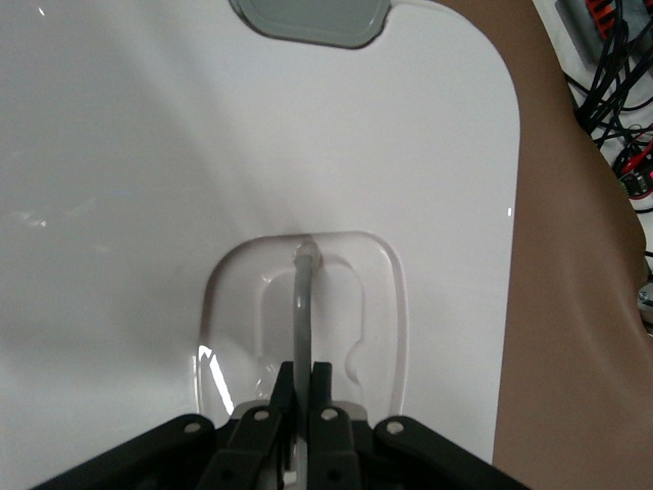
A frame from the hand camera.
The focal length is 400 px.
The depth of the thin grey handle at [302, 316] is 0.142 m.
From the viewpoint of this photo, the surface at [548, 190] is 0.515 m away.
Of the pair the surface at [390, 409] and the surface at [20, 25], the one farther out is the surface at [390, 409].
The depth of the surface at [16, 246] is 0.131 m.
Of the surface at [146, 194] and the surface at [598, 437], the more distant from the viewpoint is the surface at [598, 437].
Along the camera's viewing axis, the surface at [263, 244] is 0.165 m out.
